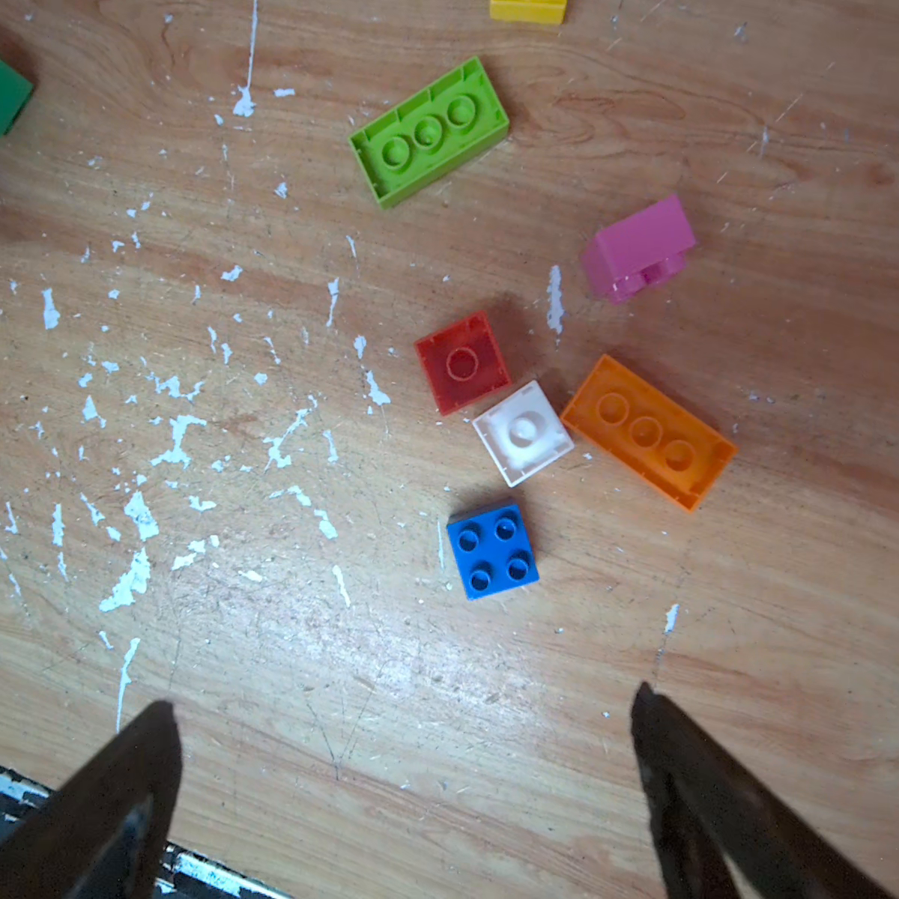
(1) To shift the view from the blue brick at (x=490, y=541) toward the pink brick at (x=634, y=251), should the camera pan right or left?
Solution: Right.
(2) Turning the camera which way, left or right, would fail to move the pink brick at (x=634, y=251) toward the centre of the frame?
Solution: Left.
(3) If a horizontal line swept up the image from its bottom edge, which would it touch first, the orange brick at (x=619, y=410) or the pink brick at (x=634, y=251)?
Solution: The orange brick.
